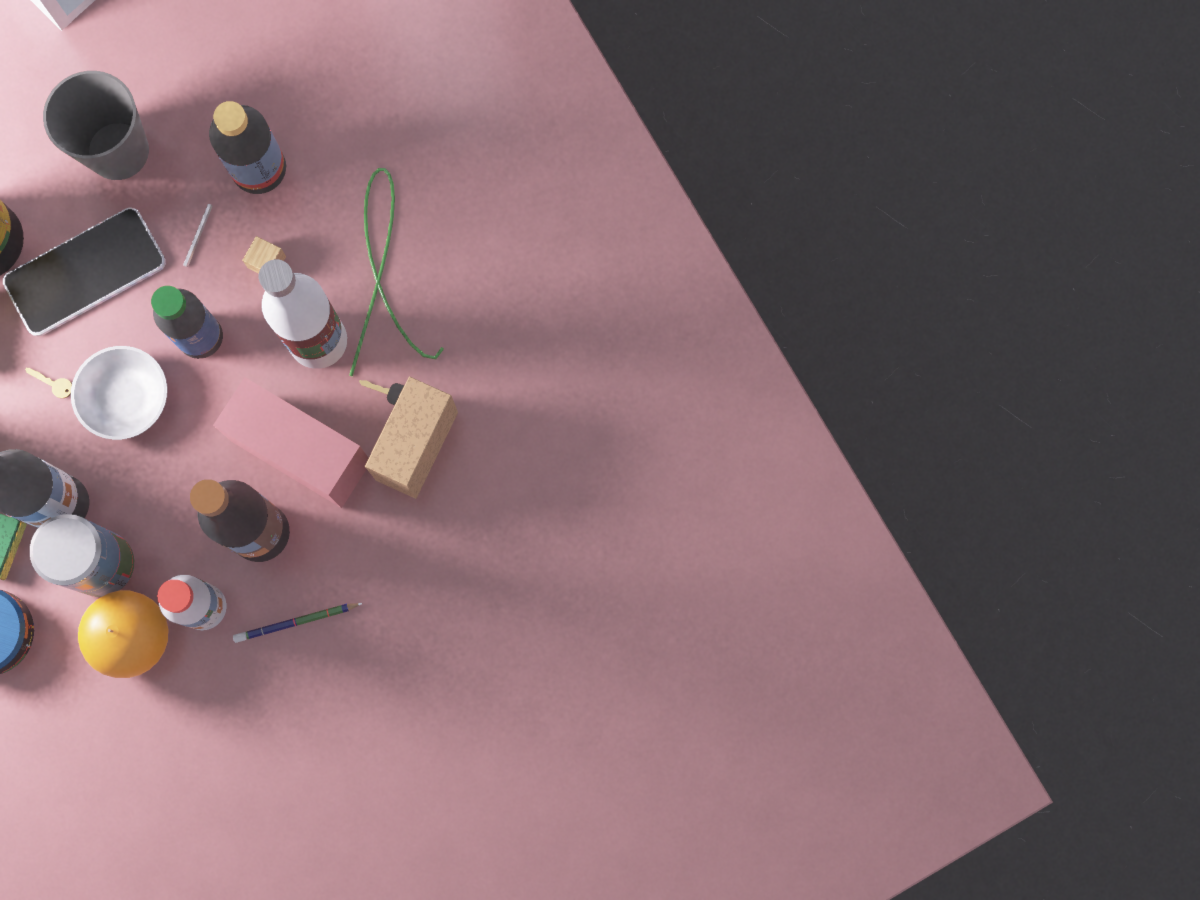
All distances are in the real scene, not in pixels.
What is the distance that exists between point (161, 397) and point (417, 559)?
0.305 metres

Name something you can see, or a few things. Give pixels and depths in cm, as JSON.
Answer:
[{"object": "bottle", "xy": [240, 519], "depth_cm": 150.6}]

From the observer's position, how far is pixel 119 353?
168.6cm

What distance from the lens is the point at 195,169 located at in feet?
5.713

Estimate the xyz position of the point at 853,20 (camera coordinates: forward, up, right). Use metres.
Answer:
(2.531, 0.649, 0.383)

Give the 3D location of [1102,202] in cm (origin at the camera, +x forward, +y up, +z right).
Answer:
(248.0, 36.6, 74.3)

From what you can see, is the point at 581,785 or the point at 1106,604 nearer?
the point at 581,785

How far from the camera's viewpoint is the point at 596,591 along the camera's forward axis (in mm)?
1663

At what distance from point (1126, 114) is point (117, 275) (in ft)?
5.053

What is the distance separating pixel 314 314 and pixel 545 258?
0.908 feet

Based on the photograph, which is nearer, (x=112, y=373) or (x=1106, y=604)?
(x=112, y=373)

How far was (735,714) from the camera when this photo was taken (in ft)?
5.385

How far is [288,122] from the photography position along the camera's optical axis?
1.751m

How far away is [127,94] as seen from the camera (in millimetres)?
1659

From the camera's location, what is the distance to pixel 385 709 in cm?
164.1

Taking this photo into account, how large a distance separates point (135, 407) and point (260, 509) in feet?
0.799

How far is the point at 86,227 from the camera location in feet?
5.675
